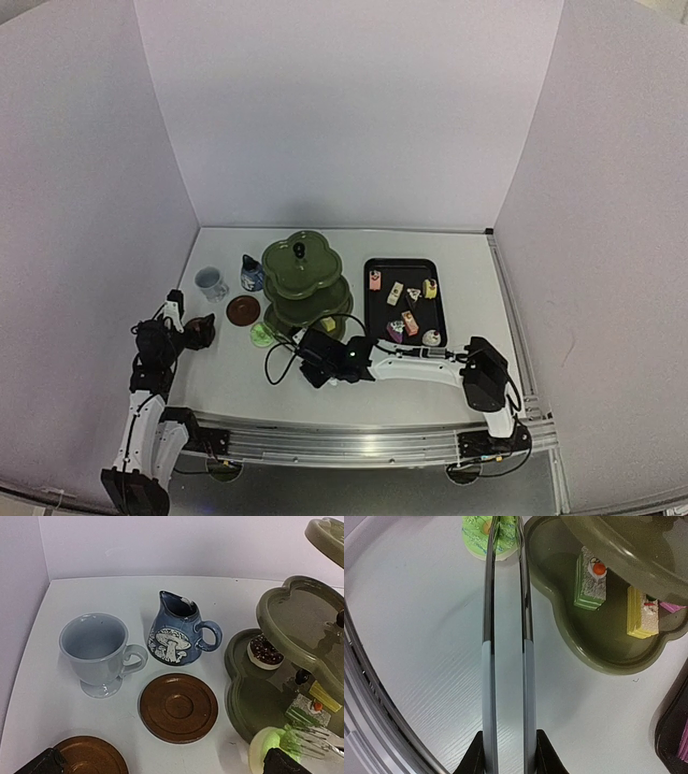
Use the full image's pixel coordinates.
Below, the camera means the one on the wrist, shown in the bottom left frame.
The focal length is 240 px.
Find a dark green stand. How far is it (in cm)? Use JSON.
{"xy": [238, 710], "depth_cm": 32.2}
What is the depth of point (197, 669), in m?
0.384
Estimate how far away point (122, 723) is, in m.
0.309
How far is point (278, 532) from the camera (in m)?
0.546
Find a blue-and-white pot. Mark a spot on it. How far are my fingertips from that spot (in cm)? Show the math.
Where the fingertips would meet: at (163, 766), depth ≈ 9.3 cm
Blue-and-white pot: at (175, 629), depth ≈ 35.2 cm
Ahead = object depth - fingertip depth = 35.2 - 9.3 = 25.9 cm
Right of the fingertips ≈ 1.6 cm
Down from the fingertips ≈ -7.1 cm
Total distance = √(ahead² + right² + down²) = √(25.9² + 1.6² + (-7.1)²) = 26.9 cm
